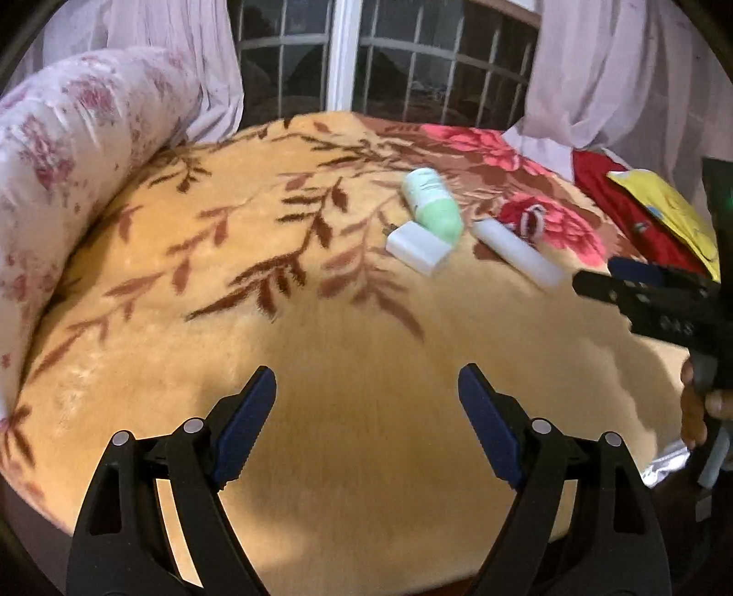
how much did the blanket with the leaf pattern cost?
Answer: Can't tell from a photo.
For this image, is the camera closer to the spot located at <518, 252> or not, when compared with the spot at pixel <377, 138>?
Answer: yes
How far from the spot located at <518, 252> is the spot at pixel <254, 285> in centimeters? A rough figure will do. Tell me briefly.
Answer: Roughly 26 cm.
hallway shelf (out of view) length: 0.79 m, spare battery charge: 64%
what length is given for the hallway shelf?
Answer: 0.79 m
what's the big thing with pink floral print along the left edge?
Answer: It looks like a pillow in a white floral cover.
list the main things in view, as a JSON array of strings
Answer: ["floral pillow", "tan blanket with leaf and flower pattern", "green and white bottle", "small white block", "long white cylindrical object", "red and white bundle", "red item", "yellow item", "curtains", "window", "black grippers", "hand"]
